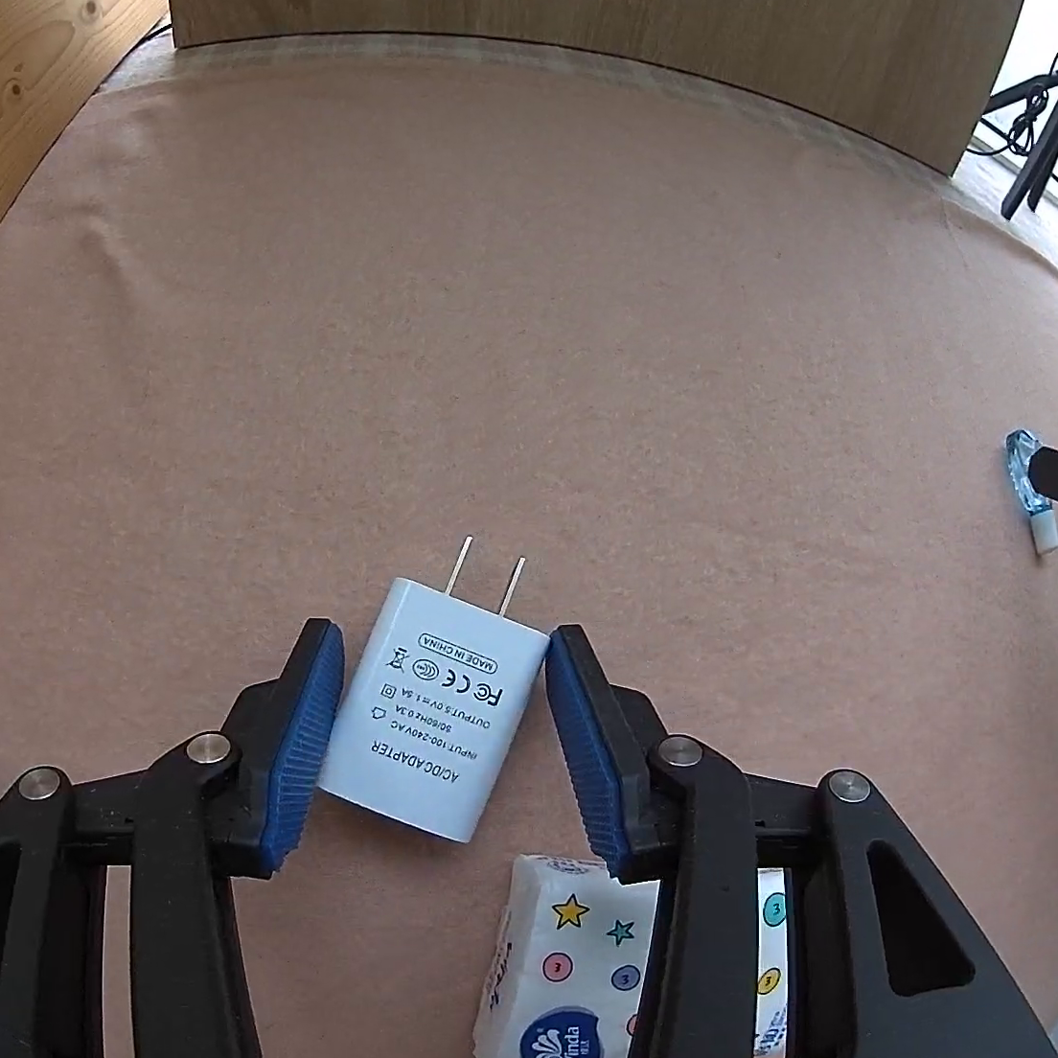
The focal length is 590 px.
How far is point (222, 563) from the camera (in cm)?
13.8
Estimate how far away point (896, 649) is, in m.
0.14
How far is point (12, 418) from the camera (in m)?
0.15
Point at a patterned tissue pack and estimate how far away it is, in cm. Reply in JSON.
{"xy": [585, 958], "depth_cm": 8.2}
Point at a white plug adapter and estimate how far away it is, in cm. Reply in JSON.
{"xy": [435, 709], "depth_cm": 10.6}
